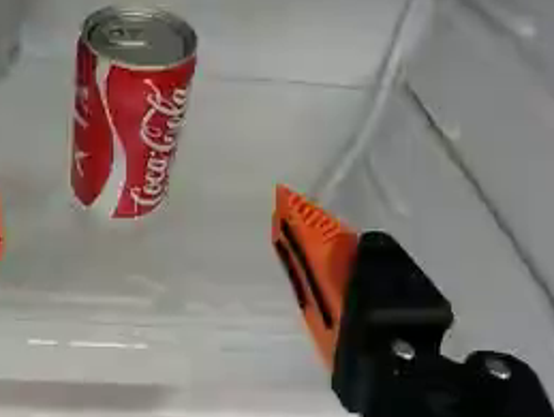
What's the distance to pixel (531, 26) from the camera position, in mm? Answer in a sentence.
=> In camera coordinates, pixel (531, 26) has a depth of 337 millimeters.
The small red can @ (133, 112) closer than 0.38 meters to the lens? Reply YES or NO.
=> YES.
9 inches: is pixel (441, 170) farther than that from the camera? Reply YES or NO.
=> YES.
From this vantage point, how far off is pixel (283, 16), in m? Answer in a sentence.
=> The distance between the lens and pixel (283, 16) is 0.39 meters.
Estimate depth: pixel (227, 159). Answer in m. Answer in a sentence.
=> Relative to the camera, pixel (227, 159) sits at a depth of 0.48 meters.
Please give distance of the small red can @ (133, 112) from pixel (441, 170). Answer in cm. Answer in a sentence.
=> The distance separating the small red can @ (133, 112) and pixel (441, 170) is roughly 26 centimeters.
